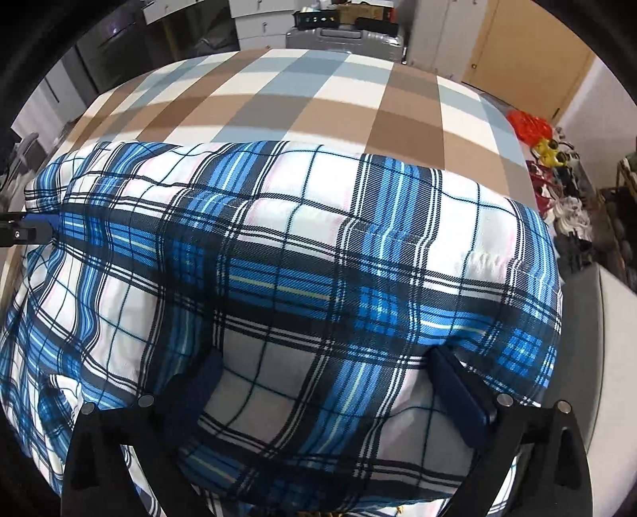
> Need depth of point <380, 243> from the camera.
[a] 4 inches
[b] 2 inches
a
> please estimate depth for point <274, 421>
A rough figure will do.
4 inches
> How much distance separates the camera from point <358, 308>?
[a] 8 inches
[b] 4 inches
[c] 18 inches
b
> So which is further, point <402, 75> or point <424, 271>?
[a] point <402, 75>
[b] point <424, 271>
a
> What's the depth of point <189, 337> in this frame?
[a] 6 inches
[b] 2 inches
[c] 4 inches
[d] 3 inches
c
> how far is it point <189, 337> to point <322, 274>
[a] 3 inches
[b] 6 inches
a
